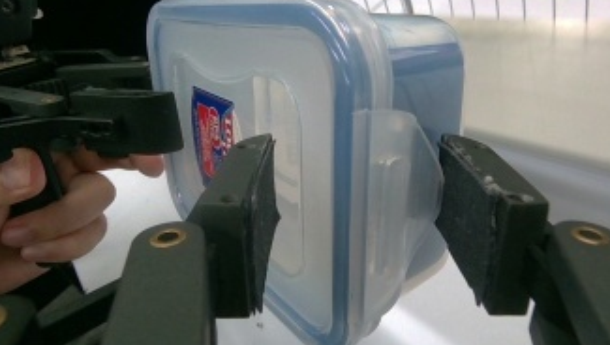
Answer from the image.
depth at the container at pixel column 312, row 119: 9 cm
